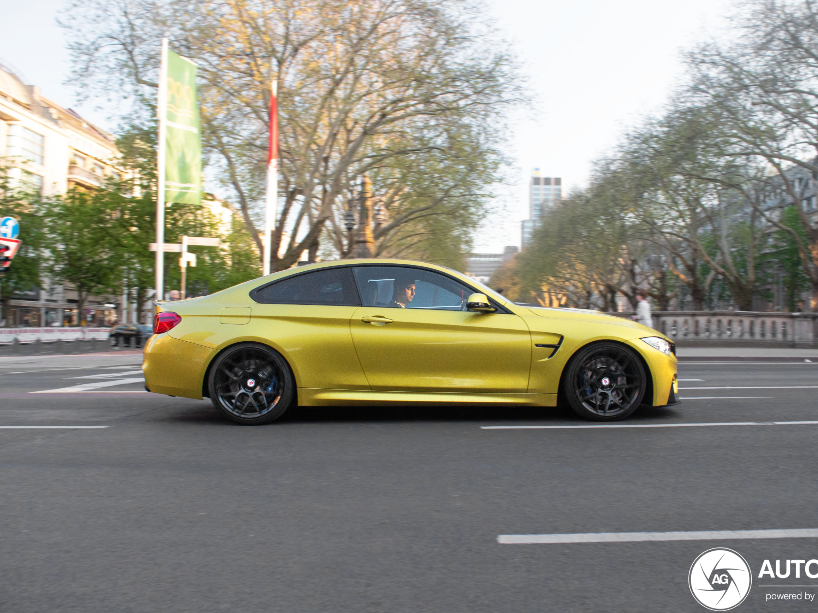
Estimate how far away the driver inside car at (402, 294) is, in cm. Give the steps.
Opposite edges: (401, 278), (401, 307)
Actual span: about 26.5 cm
Apparent span = 307 - 278 = 29 px
Focal length: about 750 px
Distance = focal length * actual span / apparent span = 750 * 26.5 / 29 = 685.3 cm
